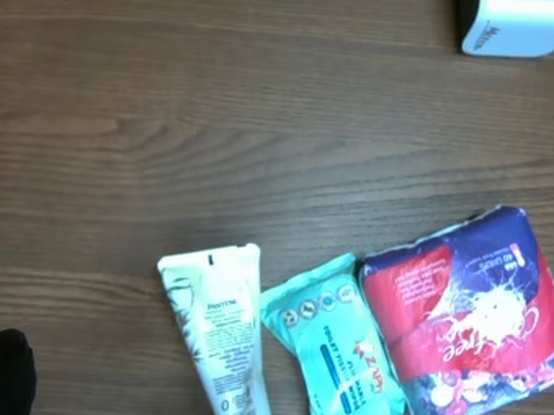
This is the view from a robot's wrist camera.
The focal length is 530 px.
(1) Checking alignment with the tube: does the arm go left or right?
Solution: Looks like left.
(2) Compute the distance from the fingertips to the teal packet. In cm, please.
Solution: 30.1 cm in a straight line.
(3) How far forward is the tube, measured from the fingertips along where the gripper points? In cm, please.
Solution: Roughly 24.1 cm ahead of the tips.
